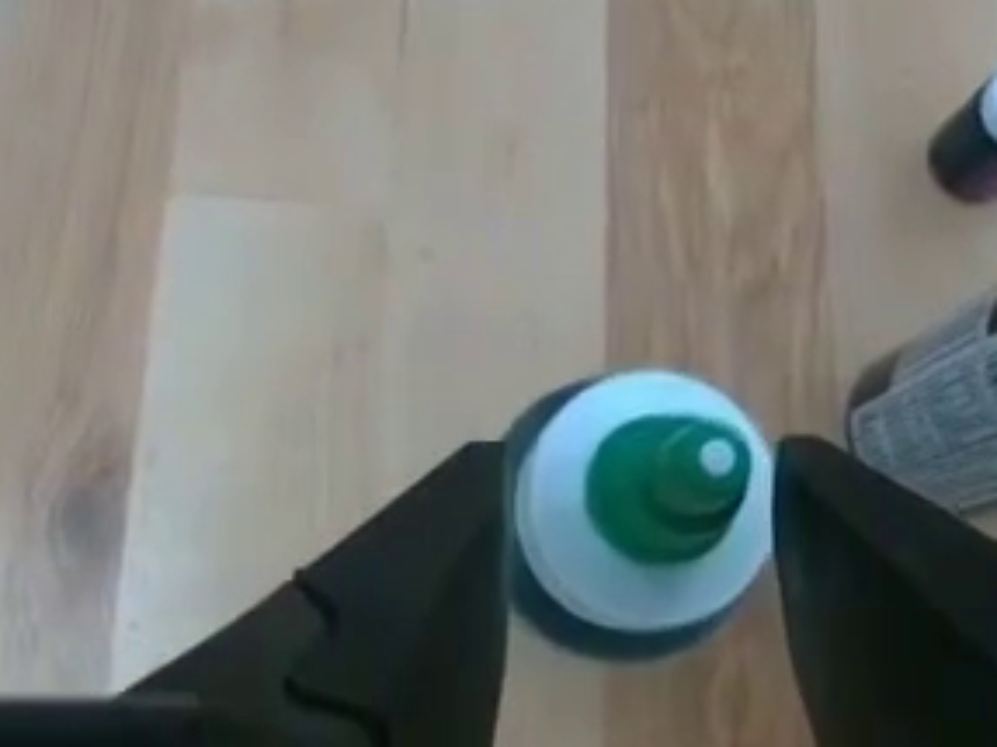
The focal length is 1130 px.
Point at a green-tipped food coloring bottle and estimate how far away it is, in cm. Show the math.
Position in the image: (637, 512)
Opposite edges: (639, 373), (639, 658)
Size in pixels = 658 - 373 = 285 px
Physical size ≈ 3.0 cm
Depth = focal length * physical size / size in pixels = 1130 * 3.0 / 285 = 11.9 cm
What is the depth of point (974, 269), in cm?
23.5
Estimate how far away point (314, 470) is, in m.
0.21
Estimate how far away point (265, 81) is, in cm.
23.1
